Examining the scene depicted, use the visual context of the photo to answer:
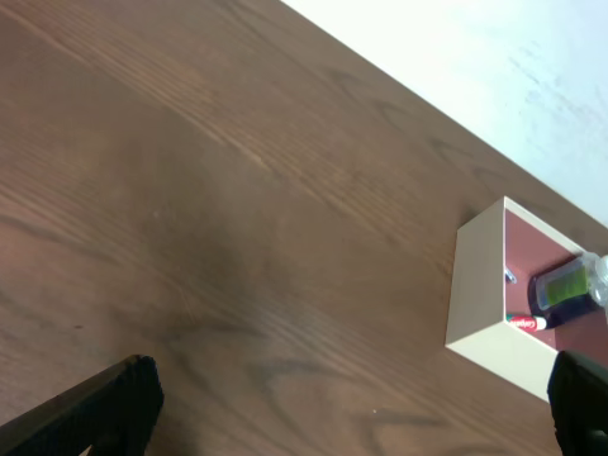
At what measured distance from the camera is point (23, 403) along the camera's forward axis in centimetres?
29.4

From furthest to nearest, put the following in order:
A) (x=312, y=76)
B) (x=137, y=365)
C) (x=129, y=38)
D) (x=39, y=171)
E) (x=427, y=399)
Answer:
1. (x=312, y=76)
2. (x=129, y=38)
3. (x=427, y=399)
4. (x=39, y=171)
5. (x=137, y=365)

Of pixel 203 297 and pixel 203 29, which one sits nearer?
pixel 203 297

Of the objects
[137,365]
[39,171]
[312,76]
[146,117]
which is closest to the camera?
[137,365]

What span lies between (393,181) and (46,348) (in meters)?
0.431

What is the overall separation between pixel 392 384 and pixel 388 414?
3.0 cm

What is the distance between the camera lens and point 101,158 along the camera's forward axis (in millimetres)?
407

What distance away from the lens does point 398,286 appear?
1.572 feet

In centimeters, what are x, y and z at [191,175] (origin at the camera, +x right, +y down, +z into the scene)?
(-11.5, -5.4, 43.9)

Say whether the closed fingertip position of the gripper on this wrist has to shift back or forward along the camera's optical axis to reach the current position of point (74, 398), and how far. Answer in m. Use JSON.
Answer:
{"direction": "back", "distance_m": 0.020}

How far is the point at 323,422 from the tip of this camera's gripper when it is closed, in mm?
305

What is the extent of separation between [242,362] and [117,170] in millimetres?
216

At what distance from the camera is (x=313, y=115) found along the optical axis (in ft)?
1.862

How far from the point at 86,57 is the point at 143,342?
1.033ft

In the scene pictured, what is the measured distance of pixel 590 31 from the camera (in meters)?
0.557

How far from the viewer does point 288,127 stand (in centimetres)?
53.7

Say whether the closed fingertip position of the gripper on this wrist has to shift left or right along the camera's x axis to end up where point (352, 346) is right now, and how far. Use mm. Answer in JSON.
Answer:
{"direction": "right", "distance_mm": 42}

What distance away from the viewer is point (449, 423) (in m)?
0.415

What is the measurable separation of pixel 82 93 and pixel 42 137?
0.070m

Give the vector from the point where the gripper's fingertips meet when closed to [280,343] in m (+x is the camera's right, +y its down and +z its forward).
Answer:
(-0.030, 0.074, 0.292)

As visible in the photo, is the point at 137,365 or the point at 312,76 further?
the point at 312,76

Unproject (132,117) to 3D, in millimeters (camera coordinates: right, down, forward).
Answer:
(-177, -115, 446)

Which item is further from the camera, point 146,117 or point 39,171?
point 146,117

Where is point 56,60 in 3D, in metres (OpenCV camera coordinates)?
(-0.251, -0.171, 0.443)

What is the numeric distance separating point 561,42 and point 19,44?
0.691m

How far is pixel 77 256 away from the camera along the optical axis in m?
0.355

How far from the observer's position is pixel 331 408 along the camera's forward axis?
0.375 metres
